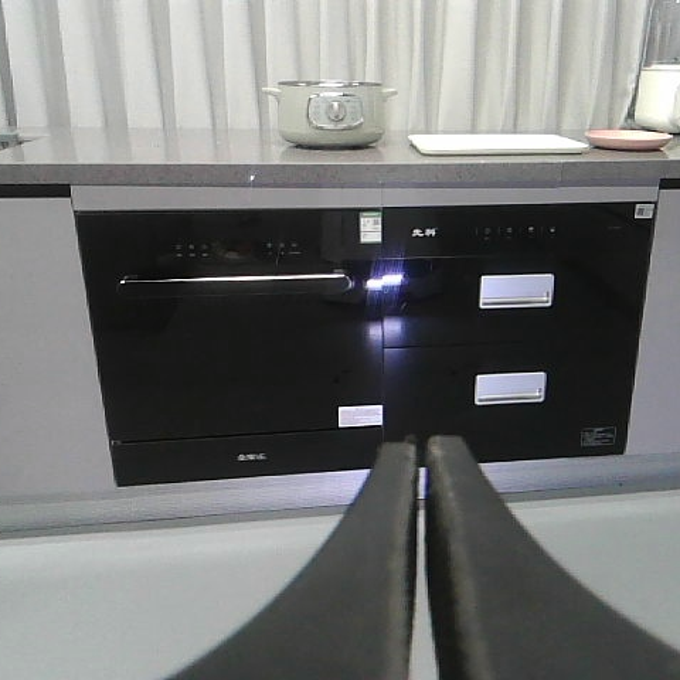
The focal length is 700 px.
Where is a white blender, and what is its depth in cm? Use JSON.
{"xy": [679, 87], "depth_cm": 182.1}
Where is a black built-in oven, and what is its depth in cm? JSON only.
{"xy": [233, 342], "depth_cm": 145.3}
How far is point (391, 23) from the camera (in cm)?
188.9
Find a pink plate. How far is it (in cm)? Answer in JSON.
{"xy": [628, 138], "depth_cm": 161.9}
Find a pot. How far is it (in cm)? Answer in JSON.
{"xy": [330, 114], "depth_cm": 148.3}
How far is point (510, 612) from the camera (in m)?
0.068
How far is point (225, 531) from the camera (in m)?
1.563
